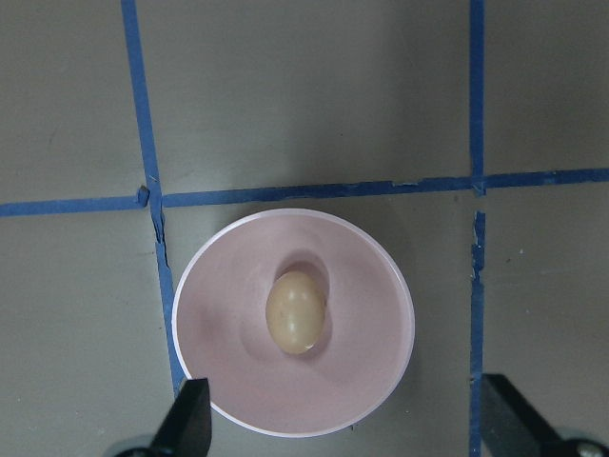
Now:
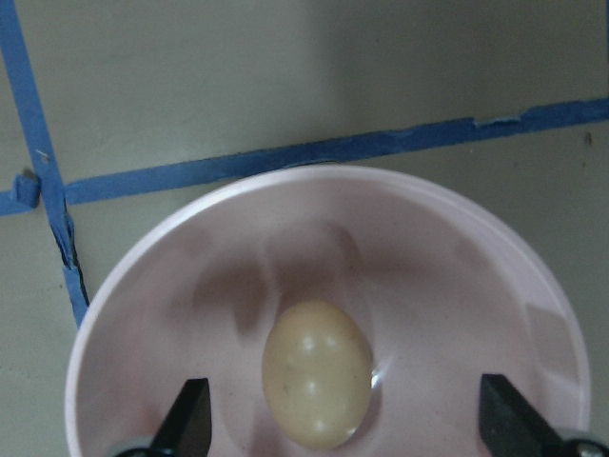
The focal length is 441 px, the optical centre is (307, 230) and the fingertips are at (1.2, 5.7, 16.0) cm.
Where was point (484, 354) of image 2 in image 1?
[381, 313]
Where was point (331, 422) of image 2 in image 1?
[300, 339]
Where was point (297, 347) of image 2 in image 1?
[286, 297]
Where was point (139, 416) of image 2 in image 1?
[202, 330]
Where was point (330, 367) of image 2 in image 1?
[302, 309]
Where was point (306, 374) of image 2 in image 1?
[289, 312]
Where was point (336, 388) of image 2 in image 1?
[304, 321]
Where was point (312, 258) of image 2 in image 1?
[297, 250]
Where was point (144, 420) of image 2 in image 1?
[205, 332]
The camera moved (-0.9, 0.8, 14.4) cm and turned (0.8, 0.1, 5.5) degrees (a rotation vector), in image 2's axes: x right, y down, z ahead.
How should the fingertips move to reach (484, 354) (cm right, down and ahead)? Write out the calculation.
Match in image 1: (381, 313)
Lens distortion: small
Without the rotation = (381, 313) rotated by (-0.8, -0.1, -5.5) degrees = (388, 312)
Shift in x = 388 - 484 = -96 px
Pixels from centre = 388 - 307 = 81 px
Depth = (focal length · move right - pixels from centre · move ahead) / shift = (441 · (-0.9) - 81 · 14.4) / (-96) = (-396.9 - 1166.4) / (-96) = -1563.3 / (-96) = 16.3 cm
Right of the camera = (x - centre x) · depth / focal length = (484 - 307) · 16.3 / 441 = 6.5 cm
Down from the camera = (y - centre y) · depth / focal length = (354 - 230) · 16.3 / 441 = 4.6 cm
From the fingertips = (right, down, depth) - fingertips = (6.5, 4.6, 16.3) - (1.2, 5.7, 16.0) = (5.3, -1.1, 0.3) cm
Between the fingers? no
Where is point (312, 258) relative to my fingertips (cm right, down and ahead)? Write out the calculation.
Match in image 1: (297, 250)
Lens distortion: small, but the parallax is too slight for a reliable depth
Depth ≈ 17.8 cm
Right of the camera = (x - centre x) · depth / focal length = (312 - 307) · 17.8 / 441 = 0.2 cm
Down from the camera = (y - centre y) · depth / focal length = (258 - 230) · 17.8 / 441 = 1.1 cm
From the fingertips = (right, down, depth) - fingertips = (0.2, 1.1, 17.8) - (1.2, 5.7, 16.0) = (-1.0, -4.6, 1.8) cm
Between the fingers? no
